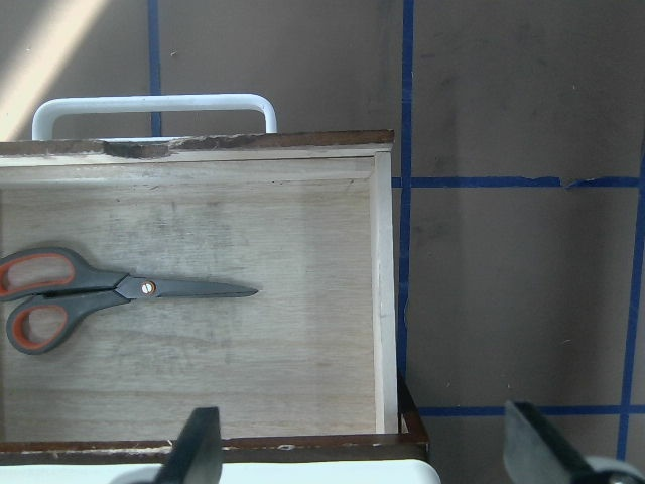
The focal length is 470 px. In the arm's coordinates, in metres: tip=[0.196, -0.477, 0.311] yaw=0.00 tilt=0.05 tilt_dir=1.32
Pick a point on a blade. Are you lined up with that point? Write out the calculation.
Blade: at (133, 287)
Going straight down, the gripper lands at: (340, 306)
Offset right in the picture ≈ -0.152 m
Offset up in the picture ≈ 0.018 m
Picture right, in the arm's axes = (cos(yaw), sin(yaw)) = (cos(0.00), sin(0.00)) = (1.000, 0.000)
Picture up, in the arm's axes = (-sin(yaw), cos(yaw)) = (0.000, 1.000)
Move = offset right * picture right + offset up * picture up = -0.152 * (1.000, 0.000) + 0.018 * (0.000, 1.000) = (-0.152, 0.018) m
New position = tip + move = (0.196, -0.477) + (-0.152, 0.018) = (0.044, -0.459) m
Distance to move = sqrt((-0.152)^2 + 0.018^2) = 0.153 m
Lined up (within 0.02 m)? 0.153 >= 0.02, so no
